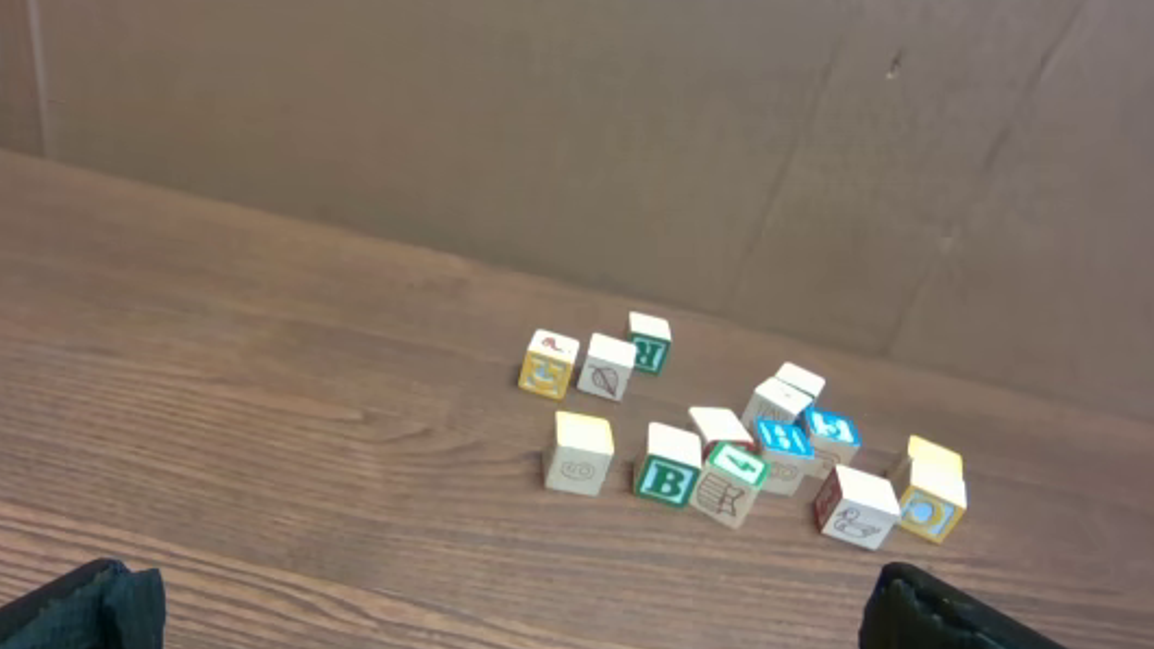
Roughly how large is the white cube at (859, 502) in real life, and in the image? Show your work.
Real size ~ 3.9 cm
Edge pixels: (846, 542), (868, 475)
Apparent size = sqrt((868 - 846)**2 + (542 - 475)**2) = 71 px
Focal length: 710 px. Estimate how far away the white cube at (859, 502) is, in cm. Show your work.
Distance from the camera = focal length * real size / apparent size = 710 * 3.9 / 71 = 39.0 cm
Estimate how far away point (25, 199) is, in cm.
55.0
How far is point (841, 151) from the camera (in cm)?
55.4
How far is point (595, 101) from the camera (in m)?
0.567
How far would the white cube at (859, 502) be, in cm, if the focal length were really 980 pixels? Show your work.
Distance from the camera = focal length * real size / apparent size = 980 * 3.9 / 71 = 53.8 cm
